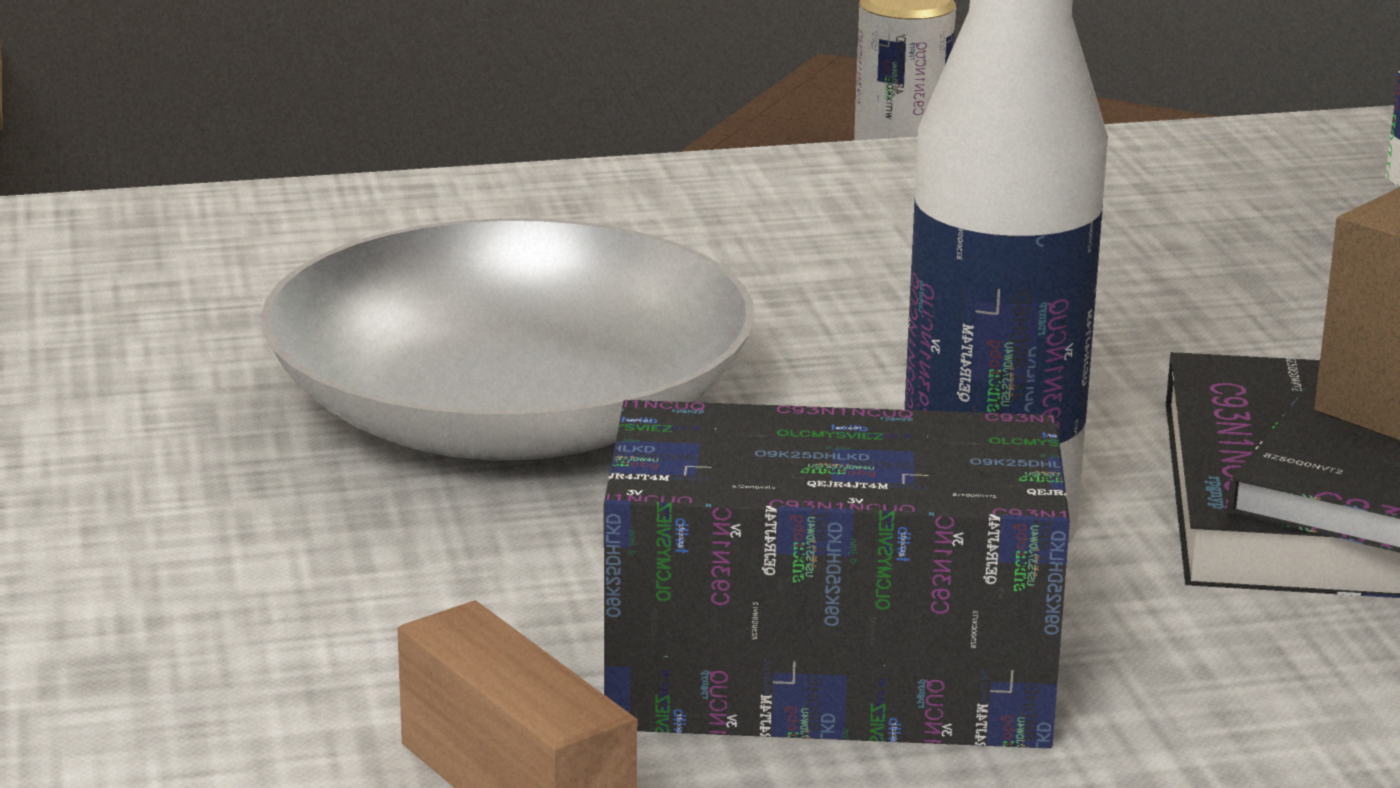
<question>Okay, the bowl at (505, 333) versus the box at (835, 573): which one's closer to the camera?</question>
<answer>the box</answer>
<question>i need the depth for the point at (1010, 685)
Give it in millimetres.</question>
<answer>826 millimeters</answer>
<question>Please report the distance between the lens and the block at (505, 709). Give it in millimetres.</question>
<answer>774 millimeters</answer>
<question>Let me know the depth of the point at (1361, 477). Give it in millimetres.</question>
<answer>921 millimeters</answer>
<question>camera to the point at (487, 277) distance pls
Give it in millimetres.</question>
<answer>1095 millimeters</answer>
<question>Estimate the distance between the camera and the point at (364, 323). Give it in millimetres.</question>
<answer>1066 millimeters</answer>
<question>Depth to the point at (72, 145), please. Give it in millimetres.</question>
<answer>3435 millimeters</answer>
